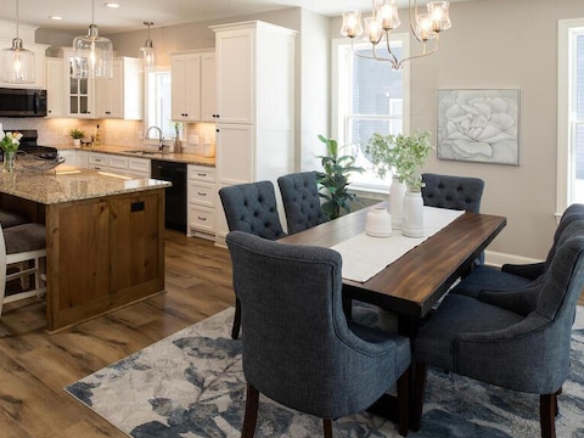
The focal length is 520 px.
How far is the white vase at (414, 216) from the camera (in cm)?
301.0
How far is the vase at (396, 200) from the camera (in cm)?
326.4
